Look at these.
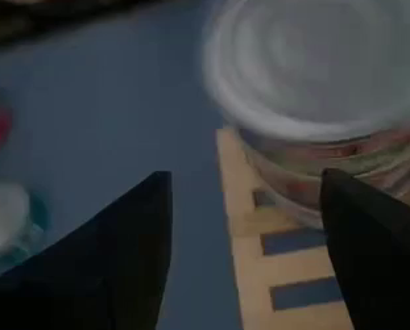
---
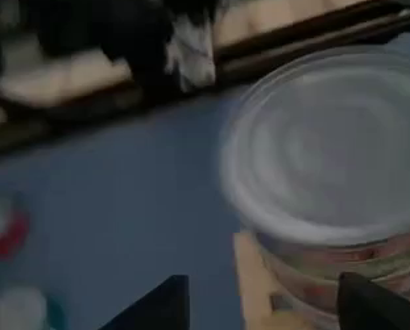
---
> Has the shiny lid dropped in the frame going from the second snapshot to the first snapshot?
No
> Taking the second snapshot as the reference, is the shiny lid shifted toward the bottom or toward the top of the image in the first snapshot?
Toward the top
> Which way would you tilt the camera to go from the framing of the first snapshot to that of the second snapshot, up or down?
Up
